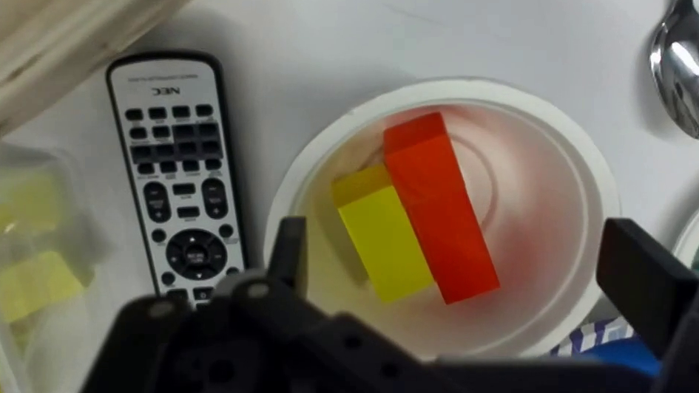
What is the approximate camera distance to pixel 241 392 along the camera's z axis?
0.118 m

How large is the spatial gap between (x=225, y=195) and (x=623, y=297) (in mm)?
179

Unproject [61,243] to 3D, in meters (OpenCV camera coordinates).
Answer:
(-0.148, 0.024, 0.279)

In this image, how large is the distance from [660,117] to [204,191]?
233 mm

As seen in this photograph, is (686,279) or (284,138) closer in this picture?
(686,279)

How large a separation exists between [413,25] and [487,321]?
0.151 meters

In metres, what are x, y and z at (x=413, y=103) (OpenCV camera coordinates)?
(0.024, -0.035, 0.205)

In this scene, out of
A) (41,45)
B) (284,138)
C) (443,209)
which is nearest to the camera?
(41,45)

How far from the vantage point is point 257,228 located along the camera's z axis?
292mm

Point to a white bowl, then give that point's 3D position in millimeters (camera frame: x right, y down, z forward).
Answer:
[549,218], at (96, 10, 261)

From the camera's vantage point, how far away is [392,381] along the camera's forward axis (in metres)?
0.083

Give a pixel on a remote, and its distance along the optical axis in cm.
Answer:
[175,167], 25.5 cm

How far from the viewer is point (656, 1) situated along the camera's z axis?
0.253 meters

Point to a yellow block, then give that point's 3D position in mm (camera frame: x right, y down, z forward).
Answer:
(386, 237), at (17, 19, 257)

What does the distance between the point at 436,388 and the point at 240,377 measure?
5.3cm

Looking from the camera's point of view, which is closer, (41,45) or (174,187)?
(41,45)

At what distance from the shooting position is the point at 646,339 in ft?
0.449

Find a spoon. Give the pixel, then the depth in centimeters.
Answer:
(693, 72), 24.9 centimeters

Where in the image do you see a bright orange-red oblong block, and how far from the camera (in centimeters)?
[441,211], 25.2 centimeters

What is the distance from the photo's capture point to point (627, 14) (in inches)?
10.01

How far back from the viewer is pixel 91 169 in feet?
0.908

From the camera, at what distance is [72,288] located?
0.282 metres
